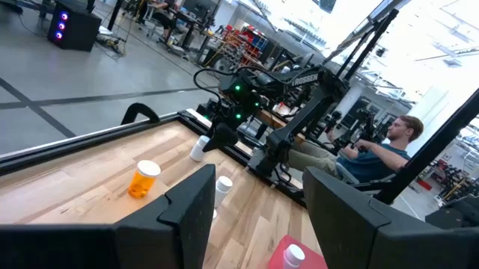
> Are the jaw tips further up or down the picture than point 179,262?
Up
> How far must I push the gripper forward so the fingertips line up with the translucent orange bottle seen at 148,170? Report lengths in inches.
12.5 inches
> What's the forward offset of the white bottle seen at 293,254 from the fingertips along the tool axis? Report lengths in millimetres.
270 millimetres
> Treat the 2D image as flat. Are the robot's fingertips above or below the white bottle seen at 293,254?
Above
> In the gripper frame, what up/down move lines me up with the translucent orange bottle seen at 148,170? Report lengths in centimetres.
Down 16.4 centimetres
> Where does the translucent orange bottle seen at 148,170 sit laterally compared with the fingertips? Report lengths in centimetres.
Left 18.9 centimetres
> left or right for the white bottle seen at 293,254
Right
